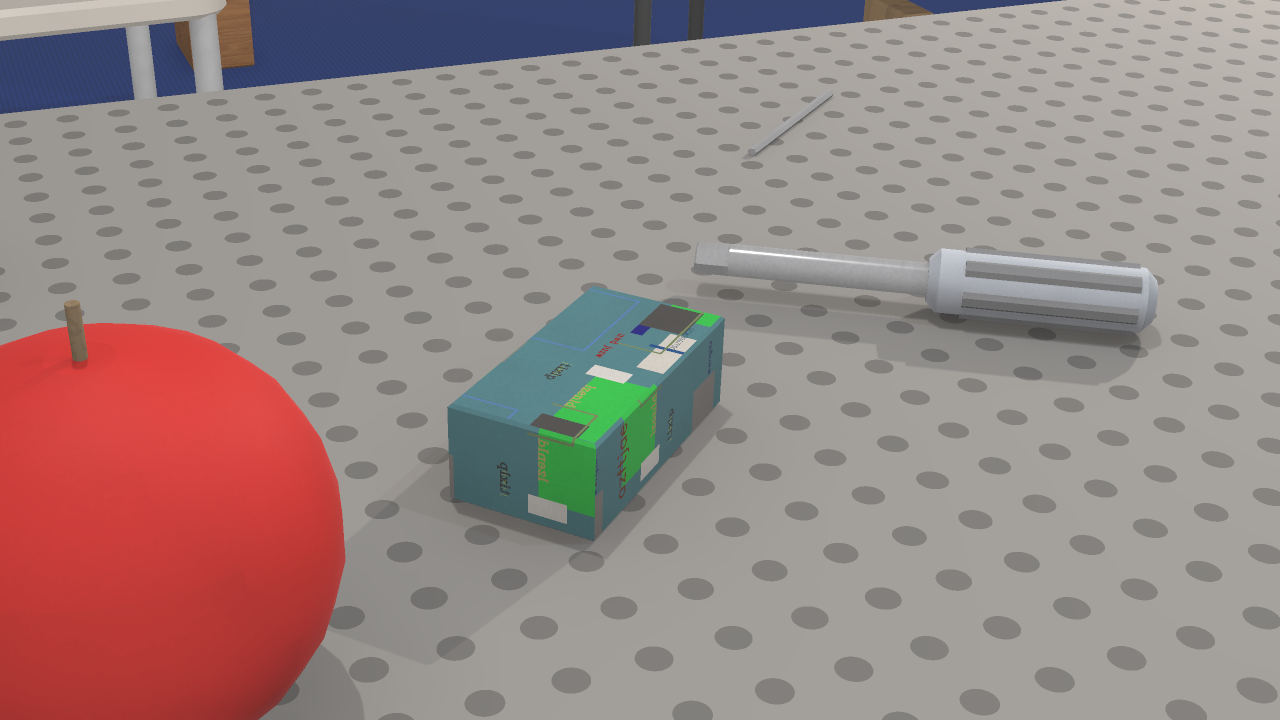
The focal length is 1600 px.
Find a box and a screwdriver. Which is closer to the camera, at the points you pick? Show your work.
Box: at (585, 411), depth ~ 35.7 cm
Screwdriver: at (967, 283), depth ~ 44.9 cm
Comparison: 35.7 < 44.9
Answer: box
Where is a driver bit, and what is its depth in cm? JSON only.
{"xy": [790, 122], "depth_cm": 59.2}
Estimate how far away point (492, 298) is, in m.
0.463
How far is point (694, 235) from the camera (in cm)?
50.6
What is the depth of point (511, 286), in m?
0.470
